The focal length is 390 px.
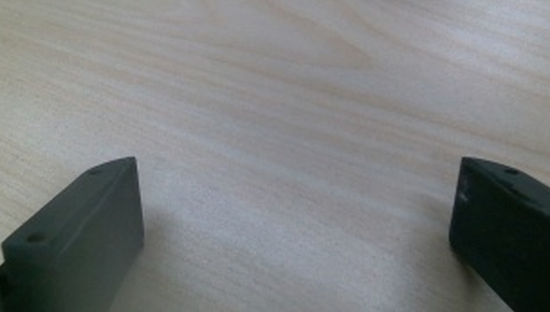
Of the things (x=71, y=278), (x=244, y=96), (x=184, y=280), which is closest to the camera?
(x=71, y=278)

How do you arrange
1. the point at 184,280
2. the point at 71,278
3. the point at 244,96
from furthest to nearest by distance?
the point at 244,96 > the point at 184,280 > the point at 71,278

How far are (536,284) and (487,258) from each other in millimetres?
12

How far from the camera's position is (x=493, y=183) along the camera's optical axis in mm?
81

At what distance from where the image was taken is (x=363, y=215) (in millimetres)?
118

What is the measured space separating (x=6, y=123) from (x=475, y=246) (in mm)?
140

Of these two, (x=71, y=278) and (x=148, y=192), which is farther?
(x=148, y=192)

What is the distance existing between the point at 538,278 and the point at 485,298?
0.136 ft

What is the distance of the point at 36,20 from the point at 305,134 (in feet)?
0.368

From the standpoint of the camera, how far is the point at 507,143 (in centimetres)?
12.9

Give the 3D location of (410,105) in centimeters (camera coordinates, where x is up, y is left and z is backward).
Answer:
(1.7, -4.6, -13.5)

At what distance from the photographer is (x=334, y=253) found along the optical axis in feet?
0.369

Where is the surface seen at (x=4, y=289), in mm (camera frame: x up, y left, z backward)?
(-21, 42, -60)

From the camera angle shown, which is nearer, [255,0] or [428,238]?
[428,238]

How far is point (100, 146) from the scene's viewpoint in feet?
0.414

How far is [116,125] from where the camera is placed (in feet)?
0.427

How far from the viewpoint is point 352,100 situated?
13.6 centimetres

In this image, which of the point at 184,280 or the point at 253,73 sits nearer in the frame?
the point at 184,280

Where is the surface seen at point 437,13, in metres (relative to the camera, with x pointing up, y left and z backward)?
(0.056, -0.064, -0.156)

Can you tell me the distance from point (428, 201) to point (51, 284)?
0.101 meters

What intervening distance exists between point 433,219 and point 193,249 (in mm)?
71

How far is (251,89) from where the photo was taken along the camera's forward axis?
0.451ft

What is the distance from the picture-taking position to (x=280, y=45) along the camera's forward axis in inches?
5.72
